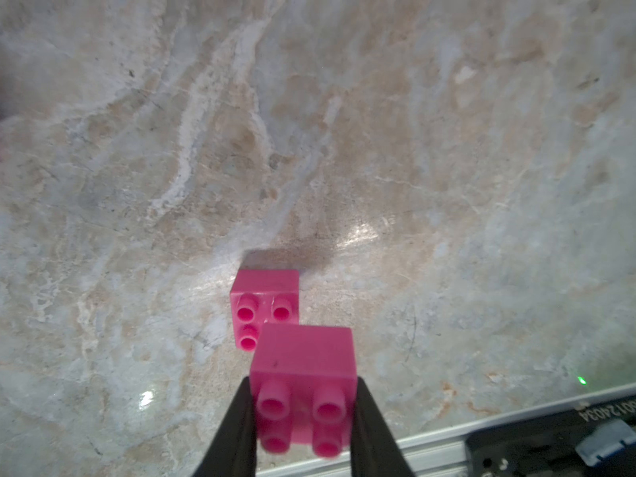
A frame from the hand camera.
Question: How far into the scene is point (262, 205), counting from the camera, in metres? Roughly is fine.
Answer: 0.13 metres

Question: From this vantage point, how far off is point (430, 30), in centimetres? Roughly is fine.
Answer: 10 centimetres

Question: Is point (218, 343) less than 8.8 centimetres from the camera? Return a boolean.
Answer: false

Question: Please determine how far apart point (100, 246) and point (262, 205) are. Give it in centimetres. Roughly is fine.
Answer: 8 centimetres

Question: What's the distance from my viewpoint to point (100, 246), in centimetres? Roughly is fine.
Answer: 13 centimetres

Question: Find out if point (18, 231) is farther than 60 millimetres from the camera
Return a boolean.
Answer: true

